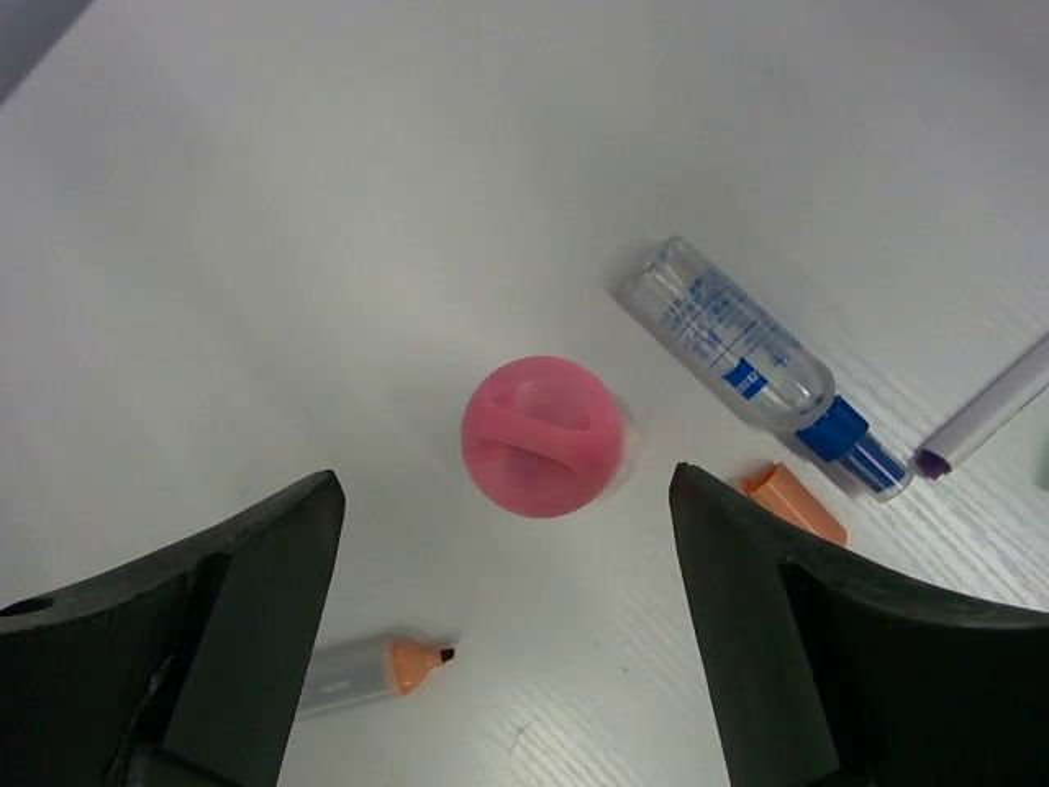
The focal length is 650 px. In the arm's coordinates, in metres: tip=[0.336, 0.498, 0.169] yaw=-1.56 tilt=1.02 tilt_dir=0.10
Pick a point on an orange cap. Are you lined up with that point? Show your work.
Orange cap: at (774, 487)
Where the gripper would land if lowered straight down: (512, 482)
Offset right in the picture ≈ 0.084 m
Offset up in the picture ≈ -0.003 m
Picture right, in the arm's axes = (cos(yaw), sin(yaw)) = (cos(-1.56), sin(-1.56)) = (0.011, -1.000)
Picture up, in the arm's axes = (-sin(yaw), cos(yaw)) = (1.000, 0.011)
Move = offset right × picture right + offset up × picture up = 0.084 × (0.011, -1.000) + (-0.003) × (1.000, 0.011) = (-0.002, -0.084) m
New position = tip + move = (0.336, 0.498) + (-0.002, -0.084) = (0.334, 0.414) m
Distance to move = √((-0.002)² + (-0.084)²) = 0.084 m
Lined up (within 0.02 m)? 0.084 ≥ 0.02, so no
